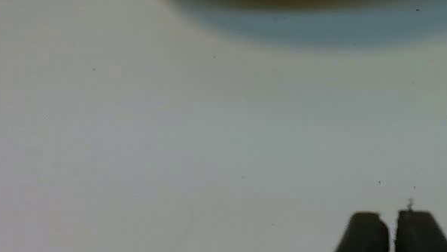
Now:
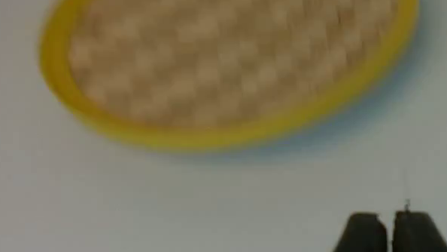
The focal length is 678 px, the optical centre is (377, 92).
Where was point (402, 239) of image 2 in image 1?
on the gripper
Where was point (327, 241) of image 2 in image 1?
out of view
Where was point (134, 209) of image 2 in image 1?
[233, 54]
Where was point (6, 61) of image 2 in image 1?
out of view
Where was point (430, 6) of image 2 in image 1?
out of view
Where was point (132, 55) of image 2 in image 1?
out of view
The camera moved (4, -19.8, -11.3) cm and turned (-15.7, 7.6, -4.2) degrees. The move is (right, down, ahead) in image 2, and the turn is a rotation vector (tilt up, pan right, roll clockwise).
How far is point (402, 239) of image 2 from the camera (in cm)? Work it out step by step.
In image 1: it moves with the camera, so can't triangulate
Depth ≈ 10.4 cm
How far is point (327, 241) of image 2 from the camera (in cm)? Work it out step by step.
In image 1: out of view, so can't triangulate
Depth ≈ 44.3 cm
